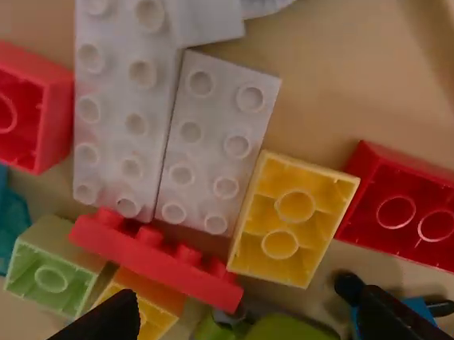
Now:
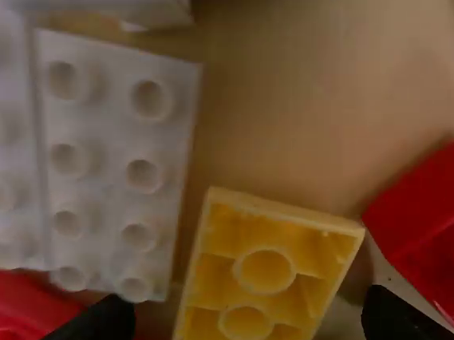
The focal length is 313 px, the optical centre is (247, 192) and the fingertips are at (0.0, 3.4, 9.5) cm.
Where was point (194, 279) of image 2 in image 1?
[249, 212]
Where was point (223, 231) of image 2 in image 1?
[270, 179]
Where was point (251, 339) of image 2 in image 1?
[282, 256]
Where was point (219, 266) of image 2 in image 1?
[265, 205]
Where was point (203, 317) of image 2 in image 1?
[250, 240]
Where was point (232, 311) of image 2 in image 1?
[271, 235]
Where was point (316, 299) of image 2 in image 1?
[326, 228]
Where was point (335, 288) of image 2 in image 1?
[339, 220]
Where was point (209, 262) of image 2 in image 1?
[259, 202]
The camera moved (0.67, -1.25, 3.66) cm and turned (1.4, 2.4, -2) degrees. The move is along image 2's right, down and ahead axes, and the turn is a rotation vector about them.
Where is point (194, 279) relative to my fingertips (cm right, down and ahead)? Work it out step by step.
Match in image 1: (249, 212)
Lens distortion: small
Corrected for the turn = (249, 212) rotated by (-1.4, -2.4, 2) degrees = (235, 220)
Disparity in y = 220 - 279 = -59 px
Pixels from centre = 220 - 192 = 28 px
Depth = (focal length × move down - pixels from centre × move ahead) / disparity = (313 × (-1.25) - 28 × 3.66) / (-59) = (-391.25 - 102.48) / (-59) = -493.73 / (-59) = 8.4 cm
Right of the camera = (x - centre x) × depth / focal length = (194 - 247) × 8.4 / 313 = -1.4 cm
Down from the camera = (y - centre y) × depth / focal length = (279 - 192) × 8.4 / 313 = 2.3 cm
Offset = (right, down, depth) - fingertips = (-1.4, 2.3, 8.4) - (0.0, 3.4, 9.5) = (-1.4, -1.1, -1.1) cm
Between the fingers? maybe
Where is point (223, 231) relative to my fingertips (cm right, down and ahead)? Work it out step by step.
Match in image 1: (270, 179)
Lens distortion: small
Corrected for the turn = (270, 179) rotated by (-1.4, -2.4, 2) degrees = (257, 187)
Disparity in y = 187 - 231 = -44 px
Pixels from centre = 187 - 192 = -5 px
Depth = (focal length × move down - pixels from centre × move ahead) / disparity = (313 × (-1.25) - (-5) × 3.66) / (-44) = (-391.25 - (-18.3)) / (-44) = -372.95 / (-44) = 8.5 cm
Right of the camera = (x - centre x) × depth / focal length = (223 - 247) × 8.5 / 313 = -0.7 cm
Down from the camera = (y - centre y) × depth / focal length = (231 - 192) × 8.5 / 313 = 1.1 cm
Offset = (right, down, depth) - fingertips = (-0.7, 1.1, 8.5) - (0.0, 3.4, 9.5) = (-0.7, -2.3, -1.0) cm
Between the fingers? no
